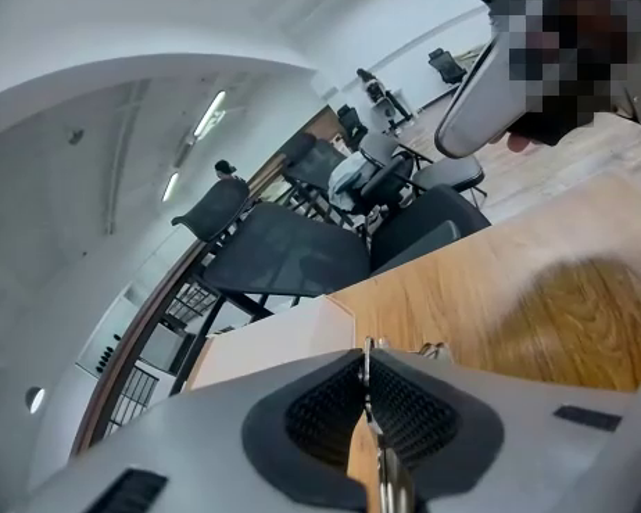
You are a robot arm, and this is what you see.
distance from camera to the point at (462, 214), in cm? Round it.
63 cm.
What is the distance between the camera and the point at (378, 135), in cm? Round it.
107 cm.
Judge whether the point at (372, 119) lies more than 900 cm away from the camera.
No.
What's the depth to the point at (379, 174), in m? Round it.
0.86 m.
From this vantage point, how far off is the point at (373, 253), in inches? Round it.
37 in.
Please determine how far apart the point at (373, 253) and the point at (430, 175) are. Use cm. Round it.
58 cm.
